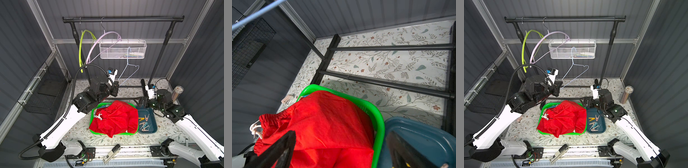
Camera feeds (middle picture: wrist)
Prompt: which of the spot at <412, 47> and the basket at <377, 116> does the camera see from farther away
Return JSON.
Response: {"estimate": "spot at <412, 47>"}

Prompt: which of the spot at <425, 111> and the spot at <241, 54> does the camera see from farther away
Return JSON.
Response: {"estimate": "spot at <241, 54>"}

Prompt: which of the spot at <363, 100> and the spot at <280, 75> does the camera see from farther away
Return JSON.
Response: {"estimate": "spot at <280, 75>"}

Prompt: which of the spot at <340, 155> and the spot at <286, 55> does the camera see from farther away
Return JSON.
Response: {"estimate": "spot at <286, 55>"}

